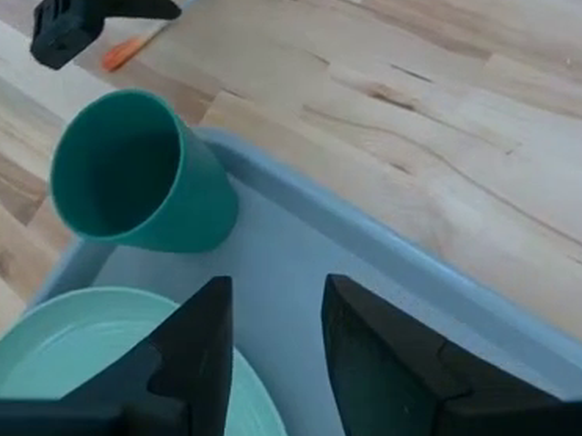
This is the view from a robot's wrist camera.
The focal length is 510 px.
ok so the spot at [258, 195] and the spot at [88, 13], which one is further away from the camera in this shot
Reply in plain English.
Given the spot at [258, 195] and the spot at [88, 13], the farther one from the lens is the spot at [258, 195].

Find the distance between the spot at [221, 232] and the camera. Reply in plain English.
The image puts the spot at [221, 232] at a depth of 12.4 inches.

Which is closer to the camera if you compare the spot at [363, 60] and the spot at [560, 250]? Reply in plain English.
Weighing the spot at [363, 60] against the spot at [560, 250] for camera distance, the nearer is the spot at [560, 250].

